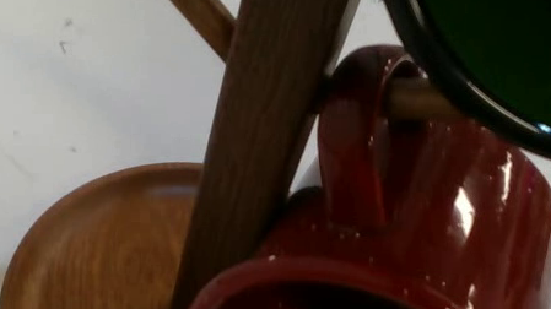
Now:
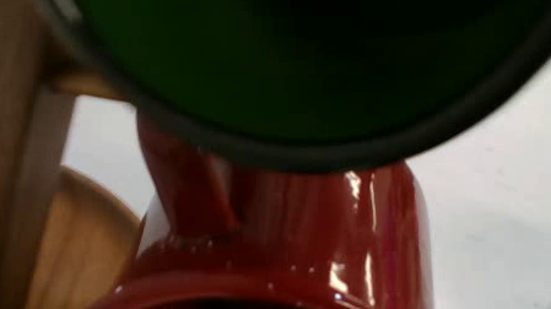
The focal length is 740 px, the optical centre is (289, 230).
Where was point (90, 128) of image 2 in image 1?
hidden
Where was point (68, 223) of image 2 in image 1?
hidden
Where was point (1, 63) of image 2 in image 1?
[273, 81]
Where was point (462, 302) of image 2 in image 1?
out of view
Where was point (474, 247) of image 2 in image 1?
out of view
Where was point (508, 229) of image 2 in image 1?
out of view
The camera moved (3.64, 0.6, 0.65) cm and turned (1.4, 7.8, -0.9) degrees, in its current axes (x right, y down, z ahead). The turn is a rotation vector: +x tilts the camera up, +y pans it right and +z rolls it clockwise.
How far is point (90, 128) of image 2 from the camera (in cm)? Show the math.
Same point in image 1: hidden, so can't triangulate
Estimated depth ≈ 37.1 cm
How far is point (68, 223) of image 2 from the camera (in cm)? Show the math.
Same point in image 1: hidden, so can't triangulate
Estimated depth ≈ 31.8 cm
